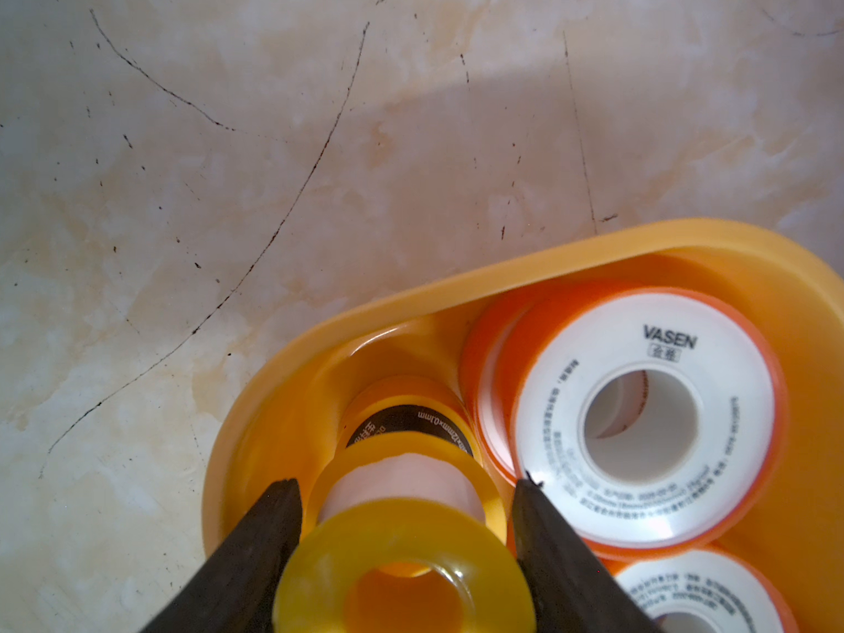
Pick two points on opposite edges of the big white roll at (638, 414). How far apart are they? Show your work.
Actual size ≈ 6.8 cm
Edges: (535, 362), (761, 476)
Apparent size = √((761 - 535)² + (476 - 362)²) = 253 px
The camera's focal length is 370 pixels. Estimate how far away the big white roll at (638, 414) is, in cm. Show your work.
Depth = focal length × actual size / apparent size = 370 × 6.8 / 253 = 9.9 cm
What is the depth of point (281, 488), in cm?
8.9
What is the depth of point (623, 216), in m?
0.138
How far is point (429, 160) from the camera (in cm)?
13.7
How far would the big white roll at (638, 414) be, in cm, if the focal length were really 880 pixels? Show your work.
Depth = focal length × actual size / apparent size = 880 × 6.8 / 253 = 23.7 cm
